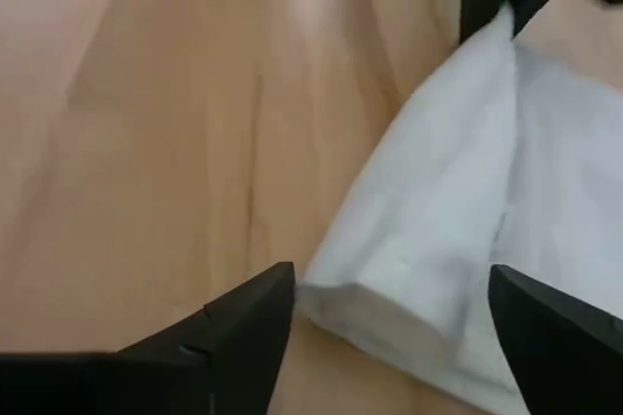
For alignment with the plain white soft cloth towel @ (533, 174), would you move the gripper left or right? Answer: Right.
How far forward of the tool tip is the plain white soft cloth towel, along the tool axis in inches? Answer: Roughly 3.5 in.
